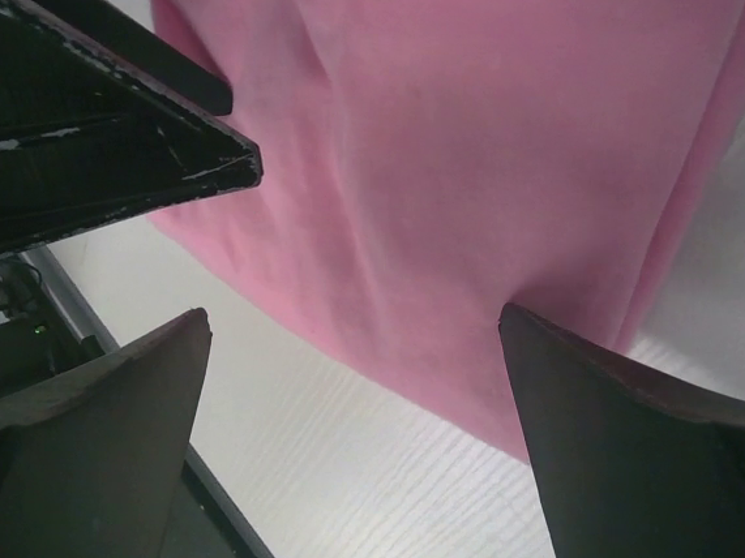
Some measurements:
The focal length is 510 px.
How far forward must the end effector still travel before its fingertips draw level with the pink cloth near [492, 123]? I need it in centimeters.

4.4 centimeters

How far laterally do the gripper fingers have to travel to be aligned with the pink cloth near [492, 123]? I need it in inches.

right 1.6 inches

